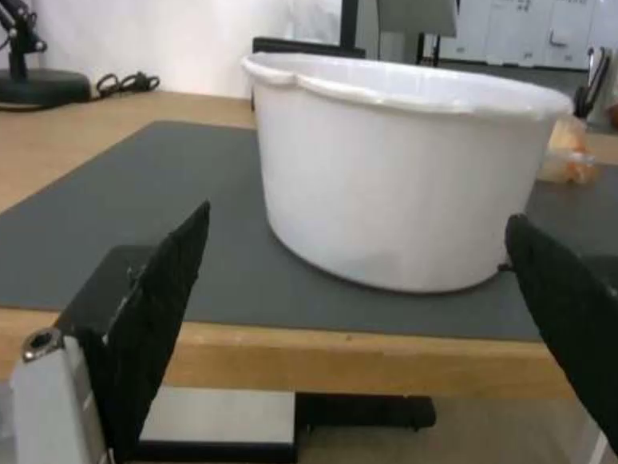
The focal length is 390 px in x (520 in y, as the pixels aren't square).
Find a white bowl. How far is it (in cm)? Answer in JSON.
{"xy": [399, 167], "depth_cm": 20.7}
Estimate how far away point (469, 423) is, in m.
1.253
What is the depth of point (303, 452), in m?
1.119
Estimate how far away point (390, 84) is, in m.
0.389
